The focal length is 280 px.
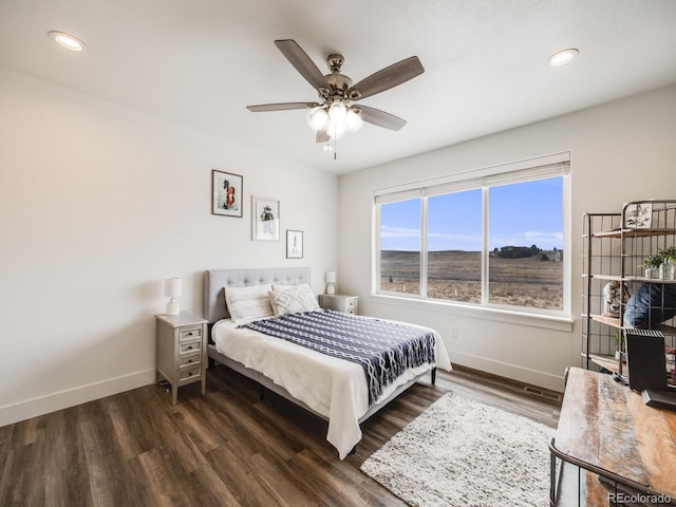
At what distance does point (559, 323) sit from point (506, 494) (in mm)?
1862

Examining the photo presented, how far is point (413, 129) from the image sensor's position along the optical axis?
122 inches

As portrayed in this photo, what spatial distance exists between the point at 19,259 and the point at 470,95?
403 cm

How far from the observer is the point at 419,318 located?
385 cm

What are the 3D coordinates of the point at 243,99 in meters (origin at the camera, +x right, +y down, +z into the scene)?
(-0.87, -1.42, 2.57)

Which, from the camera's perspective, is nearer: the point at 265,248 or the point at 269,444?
the point at 269,444

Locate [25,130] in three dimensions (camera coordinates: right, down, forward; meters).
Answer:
(-2.57, -1.01, 2.29)

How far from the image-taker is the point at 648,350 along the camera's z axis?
4.79 feet

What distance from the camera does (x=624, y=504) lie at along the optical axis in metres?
0.95

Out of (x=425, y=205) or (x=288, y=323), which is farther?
(x=425, y=205)

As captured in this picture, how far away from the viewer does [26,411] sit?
89.6 inches

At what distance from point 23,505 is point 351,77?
3.39 meters

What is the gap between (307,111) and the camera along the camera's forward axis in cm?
282

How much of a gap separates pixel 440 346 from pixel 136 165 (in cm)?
365

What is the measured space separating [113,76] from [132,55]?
1.40 ft

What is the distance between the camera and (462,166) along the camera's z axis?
349 centimetres

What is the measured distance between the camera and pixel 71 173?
8.20ft

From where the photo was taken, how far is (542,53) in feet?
6.33

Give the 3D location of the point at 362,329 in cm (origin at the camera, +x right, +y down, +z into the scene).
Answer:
(26, 79, 291)

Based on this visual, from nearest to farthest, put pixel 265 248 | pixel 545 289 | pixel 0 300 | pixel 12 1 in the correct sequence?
1. pixel 12 1
2. pixel 0 300
3. pixel 545 289
4. pixel 265 248

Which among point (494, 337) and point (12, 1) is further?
point (494, 337)

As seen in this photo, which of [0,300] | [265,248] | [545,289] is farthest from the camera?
[265,248]

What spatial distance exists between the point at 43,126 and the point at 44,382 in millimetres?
2183
